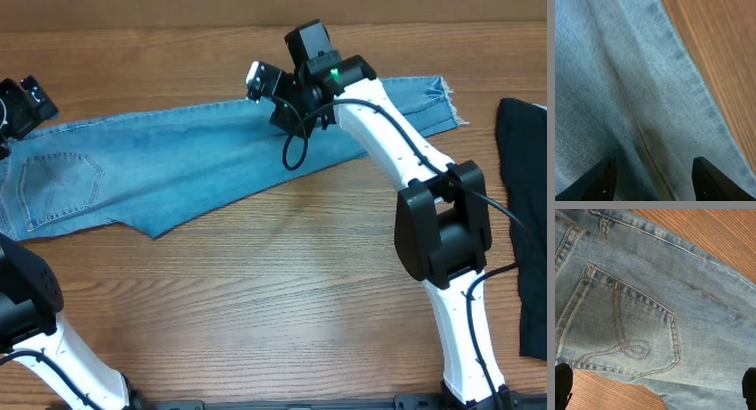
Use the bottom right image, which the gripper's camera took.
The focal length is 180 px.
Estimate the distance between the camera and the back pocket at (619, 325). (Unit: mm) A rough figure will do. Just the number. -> 265
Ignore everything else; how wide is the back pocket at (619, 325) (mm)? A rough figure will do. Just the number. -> 172
